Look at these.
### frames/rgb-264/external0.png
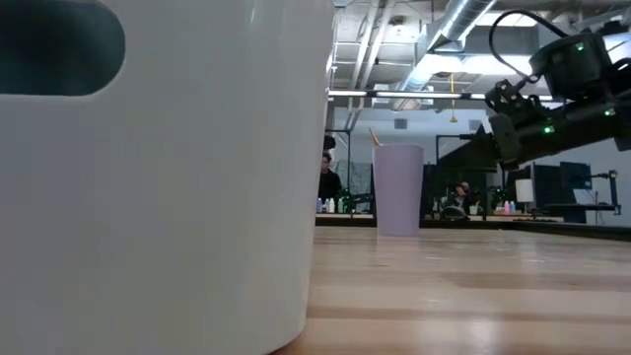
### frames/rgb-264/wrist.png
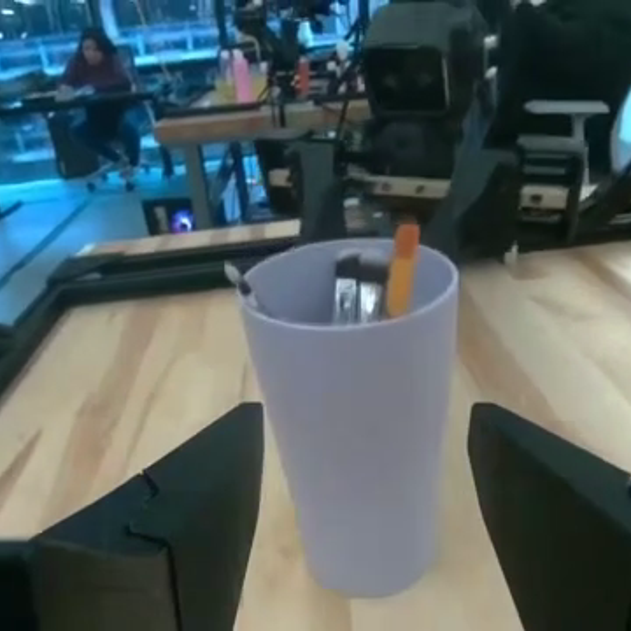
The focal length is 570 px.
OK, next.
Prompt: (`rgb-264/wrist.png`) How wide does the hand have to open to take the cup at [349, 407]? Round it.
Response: The cup at [349, 407] measures 6 cm across.

